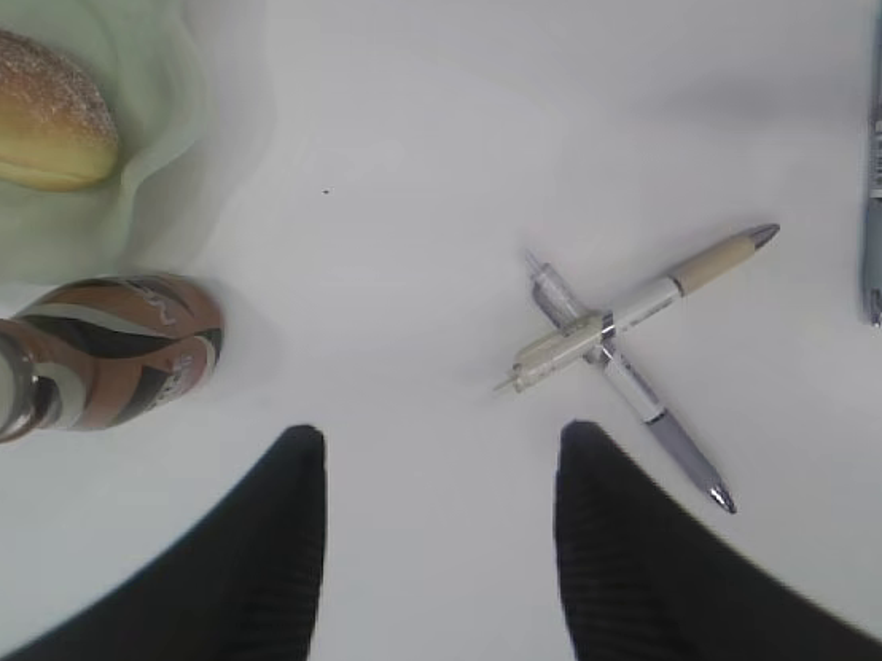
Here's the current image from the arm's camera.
Input: Check whether the bread located at (3, 109) lies right of the TCP. Reply YES or NO.
Output: NO
Input: How far does the TCP still need to travel forward to reach the level of the bread located at (3, 109)? Give it in centimetres.
Output: 21.4
Input: From the hand camera, give the bread located at (3, 109)'s vertical offset from the gripper centerline. Give it in centimetres. Count up as positive.
Output: +2.1
